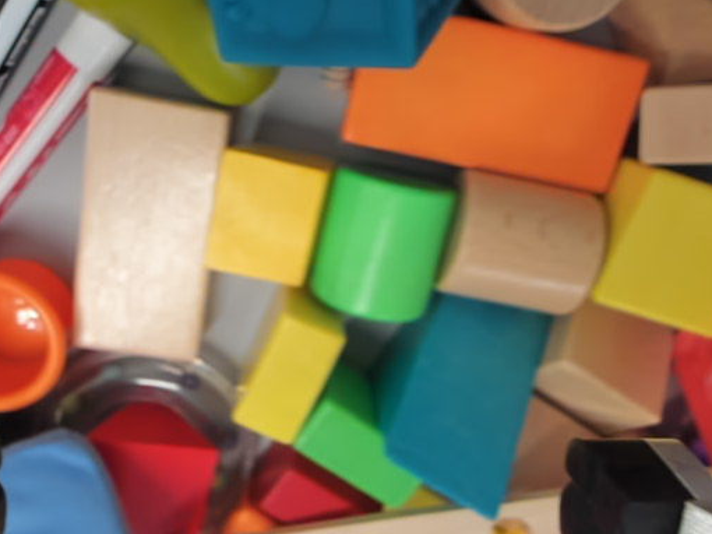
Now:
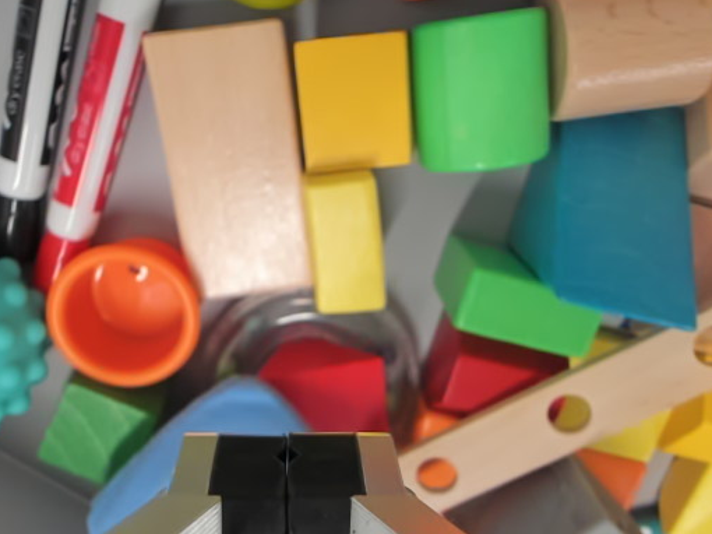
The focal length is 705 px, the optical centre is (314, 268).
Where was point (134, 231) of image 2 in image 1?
[23, 250]
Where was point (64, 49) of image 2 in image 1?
[7, 64]
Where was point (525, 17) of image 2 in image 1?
[434, 198]
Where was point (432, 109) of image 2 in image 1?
[332, 246]
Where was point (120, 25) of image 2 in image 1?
[73, 68]
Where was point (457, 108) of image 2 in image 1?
[353, 254]
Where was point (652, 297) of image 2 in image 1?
[467, 478]
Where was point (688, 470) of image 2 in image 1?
out of view
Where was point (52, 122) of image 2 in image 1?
out of view
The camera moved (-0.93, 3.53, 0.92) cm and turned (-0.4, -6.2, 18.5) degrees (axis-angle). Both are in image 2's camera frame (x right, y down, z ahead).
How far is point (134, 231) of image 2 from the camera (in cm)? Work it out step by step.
Same point in image 1: (23, 250)
Lens distortion: small
Without the rotation = (23, 250) rotated by (0.4, 6.2, -18.5) degrees = (116, 324)
Parallax in y = 324 − 231 = 93 px
Pixels from centre = 324 − 268 = 56 px
Depth = (focal length × move down − pixels from centre × move ahead) / parallax = (705 × 3.53 − 56 × 0.92) / 93 = (2488.65 − 51.52) / 93 = 2437.13 / 93 = 26.2 cm
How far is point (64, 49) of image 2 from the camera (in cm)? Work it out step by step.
Same point in image 1: (7, 64)
Lens distortion: small
Without the rotation = (7, 64) rotated by (0.4, 6.2, -18.5) degrees = (46, 159)
Parallax in y = 159 − 49 = 110 px
Pixels from centre = 159 − 268 = -109 px
Depth = (focal length × move down − pixels from centre × move ahead) / parallax = (705 × 3.53 − (-109) × 0.92) / 110 = (2488.65 − (-100.28)) / 110 = 2588.93 / 110 = 23.5 cm
